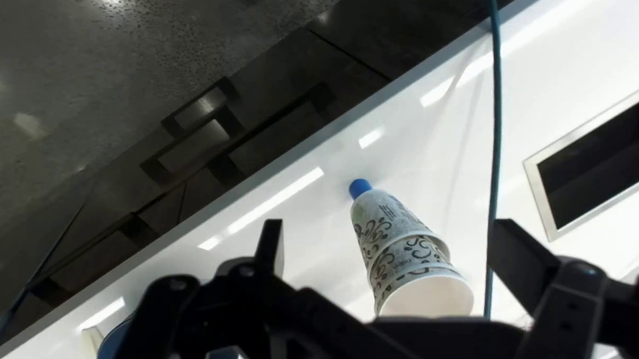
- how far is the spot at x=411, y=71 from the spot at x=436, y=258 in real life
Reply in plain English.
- I get 25.8 cm.
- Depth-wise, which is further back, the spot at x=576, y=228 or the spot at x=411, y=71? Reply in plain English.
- The spot at x=576, y=228 is the more distant one.
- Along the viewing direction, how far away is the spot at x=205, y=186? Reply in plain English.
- 59.0 cm or so.
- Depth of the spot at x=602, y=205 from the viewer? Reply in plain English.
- 62.9 cm.
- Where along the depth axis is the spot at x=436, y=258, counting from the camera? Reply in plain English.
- Roughly 33.4 cm.
